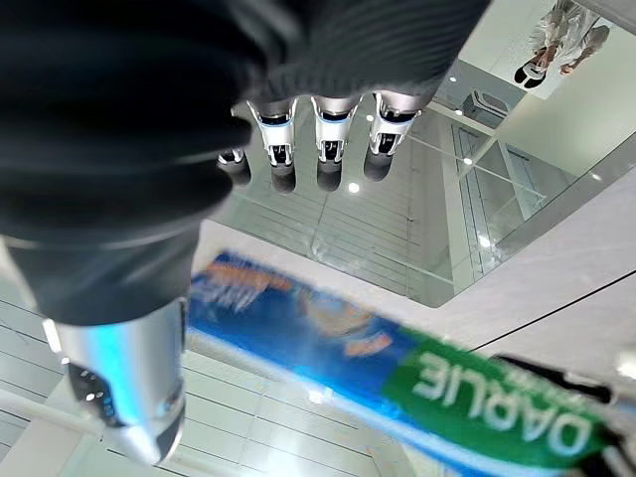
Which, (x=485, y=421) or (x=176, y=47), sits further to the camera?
(x=485, y=421)

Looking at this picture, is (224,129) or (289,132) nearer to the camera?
(224,129)

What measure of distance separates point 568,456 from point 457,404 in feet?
0.138

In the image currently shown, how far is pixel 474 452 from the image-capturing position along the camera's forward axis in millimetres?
117

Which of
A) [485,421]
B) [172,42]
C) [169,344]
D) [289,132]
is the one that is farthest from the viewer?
[289,132]

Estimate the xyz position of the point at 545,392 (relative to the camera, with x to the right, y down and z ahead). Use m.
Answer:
(0.101, 0.057, 0.129)

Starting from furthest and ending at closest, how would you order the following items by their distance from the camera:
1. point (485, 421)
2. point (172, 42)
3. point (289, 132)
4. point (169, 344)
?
1. point (289, 132)
2. point (485, 421)
3. point (169, 344)
4. point (172, 42)

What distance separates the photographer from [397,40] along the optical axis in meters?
0.072

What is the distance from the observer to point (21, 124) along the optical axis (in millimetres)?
44

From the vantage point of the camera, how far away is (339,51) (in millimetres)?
78

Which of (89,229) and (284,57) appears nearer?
(89,229)

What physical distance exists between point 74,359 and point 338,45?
93 millimetres

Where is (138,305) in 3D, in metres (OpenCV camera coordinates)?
(-0.031, 0.010, 0.060)

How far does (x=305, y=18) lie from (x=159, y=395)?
91 mm

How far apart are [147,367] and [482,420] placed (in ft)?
0.403

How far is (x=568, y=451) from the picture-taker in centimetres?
11.6

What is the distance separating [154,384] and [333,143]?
5.46 inches

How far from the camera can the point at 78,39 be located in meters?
0.042

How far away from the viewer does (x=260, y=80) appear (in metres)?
0.079

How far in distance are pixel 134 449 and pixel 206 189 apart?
0.234 ft

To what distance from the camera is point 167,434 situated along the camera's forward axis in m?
0.086

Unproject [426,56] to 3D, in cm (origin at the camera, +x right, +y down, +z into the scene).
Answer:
(3.0, -4.7, 7.5)

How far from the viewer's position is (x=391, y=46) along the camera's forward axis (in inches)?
2.90
